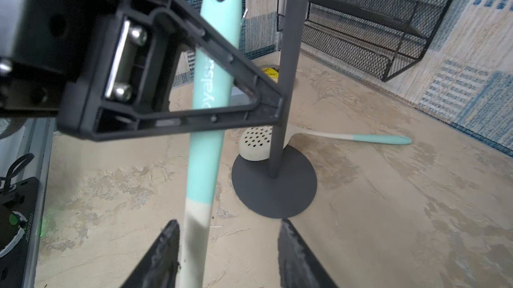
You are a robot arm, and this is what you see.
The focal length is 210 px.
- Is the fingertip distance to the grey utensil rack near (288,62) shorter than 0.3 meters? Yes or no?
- yes
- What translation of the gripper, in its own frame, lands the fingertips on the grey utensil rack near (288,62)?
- right 0.061 meters, then up 0.038 meters, then forward 0.158 meters
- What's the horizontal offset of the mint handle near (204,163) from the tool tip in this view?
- left 0.013 meters
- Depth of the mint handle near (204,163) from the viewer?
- 0.102 meters
